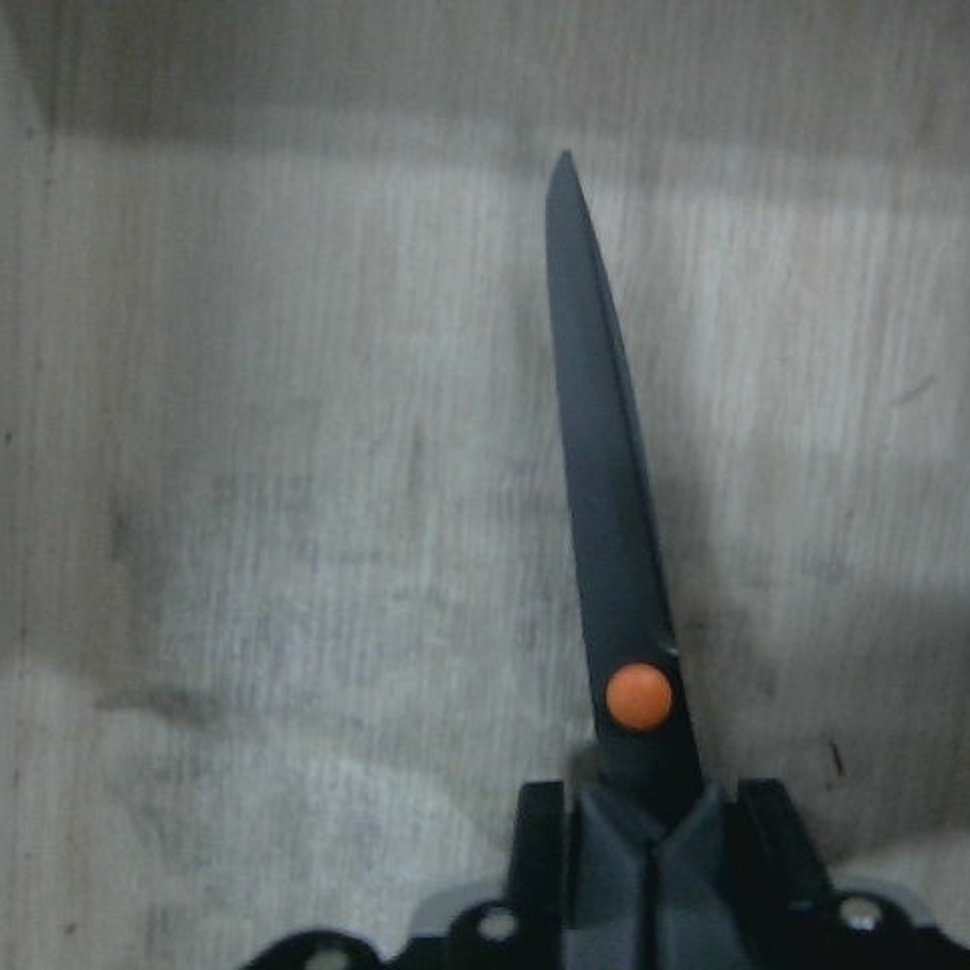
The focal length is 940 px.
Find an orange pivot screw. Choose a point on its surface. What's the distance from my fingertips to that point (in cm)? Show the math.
Where the fingertips would meet: at (652, 826), depth: about 16.0 cm
Orange pivot screw: at (639, 692), depth: about 14.1 cm
Forward = object depth - fingertip depth = 14.1 - 16.0 = -1.9 cm
Right of the fingertips: about -0.3 cm
Down from the fingertips: about -2.7 cm
Straight-line distance = sqrt(forward^2 + right^2 + down^2) = sqrt((-1.9)^2 + (-0.3)^2 + (-2.7)^2) = 3.3 cm
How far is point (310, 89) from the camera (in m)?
0.148
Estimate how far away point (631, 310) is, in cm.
14.9
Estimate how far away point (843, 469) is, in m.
0.150
